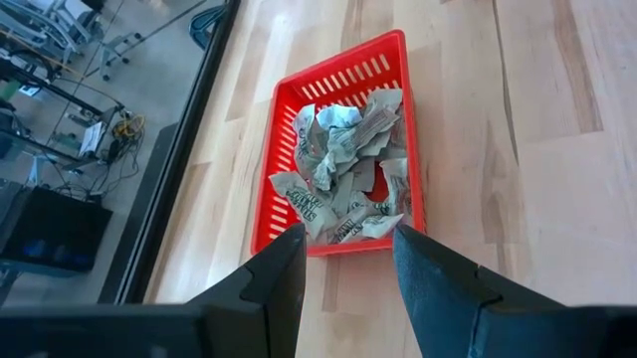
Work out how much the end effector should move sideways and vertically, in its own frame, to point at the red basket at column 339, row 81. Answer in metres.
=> Move 0.004 metres right and 0.043 metres up.
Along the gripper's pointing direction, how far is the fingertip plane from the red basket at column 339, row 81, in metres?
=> Around 0.175 metres forward.
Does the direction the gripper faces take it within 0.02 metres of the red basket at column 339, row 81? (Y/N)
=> N
